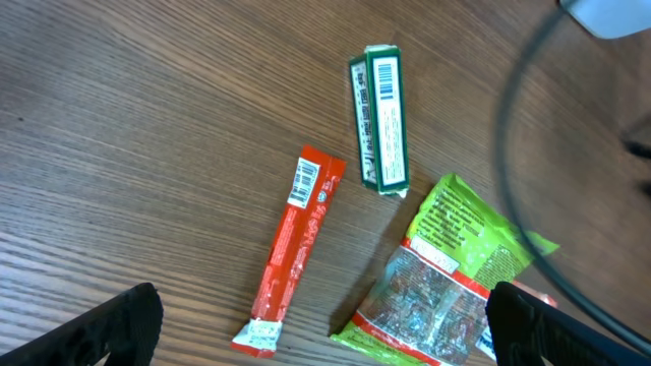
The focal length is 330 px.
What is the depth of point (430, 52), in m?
0.262
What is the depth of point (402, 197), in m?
0.272
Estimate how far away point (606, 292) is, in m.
0.409
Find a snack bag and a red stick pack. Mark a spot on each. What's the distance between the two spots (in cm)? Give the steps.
Snack bag: at (417, 325), depth ~ 27.1 cm
Red stick pack: at (319, 169), depth ~ 23.8 cm
Gap in the image plane ~ 15.0 cm
Depth gap = 27.1 - 23.8 = 3.3 cm
Distance = sqrt(gap in the image plane**2 + depth gap**2) = sqrt(15.0**2 + 3.3**2) = 15.4 cm
